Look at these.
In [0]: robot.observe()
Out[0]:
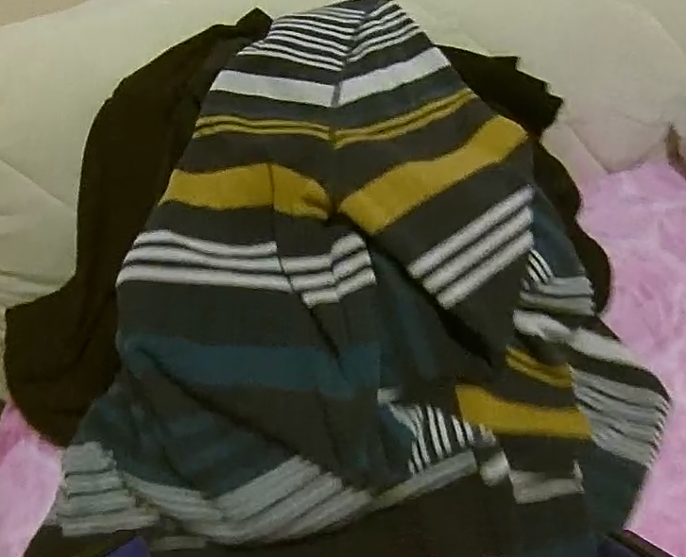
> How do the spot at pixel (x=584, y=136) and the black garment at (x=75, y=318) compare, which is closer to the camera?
the black garment at (x=75, y=318)
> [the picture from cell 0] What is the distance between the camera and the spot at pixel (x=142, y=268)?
18.5 inches
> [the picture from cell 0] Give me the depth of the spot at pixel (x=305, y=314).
18.1 inches
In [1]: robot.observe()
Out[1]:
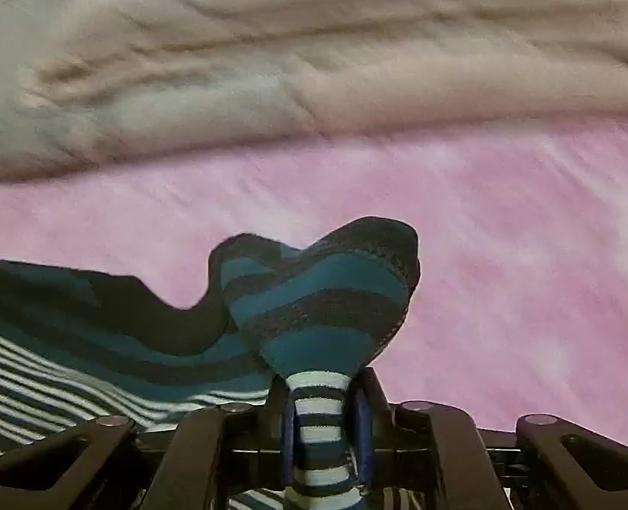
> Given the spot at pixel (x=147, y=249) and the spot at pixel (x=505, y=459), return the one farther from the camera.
the spot at pixel (x=147, y=249)
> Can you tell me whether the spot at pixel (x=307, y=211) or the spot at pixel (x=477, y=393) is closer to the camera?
the spot at pixel (x=477, y=393)
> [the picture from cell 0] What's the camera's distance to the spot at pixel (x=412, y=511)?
17.3 inches
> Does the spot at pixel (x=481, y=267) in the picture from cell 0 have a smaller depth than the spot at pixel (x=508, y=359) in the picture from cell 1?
no
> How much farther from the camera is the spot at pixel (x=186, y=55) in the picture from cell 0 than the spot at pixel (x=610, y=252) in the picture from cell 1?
7.8 inches
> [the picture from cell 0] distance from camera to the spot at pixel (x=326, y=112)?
19.7 inches
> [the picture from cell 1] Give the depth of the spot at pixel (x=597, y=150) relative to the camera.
16.8 inches
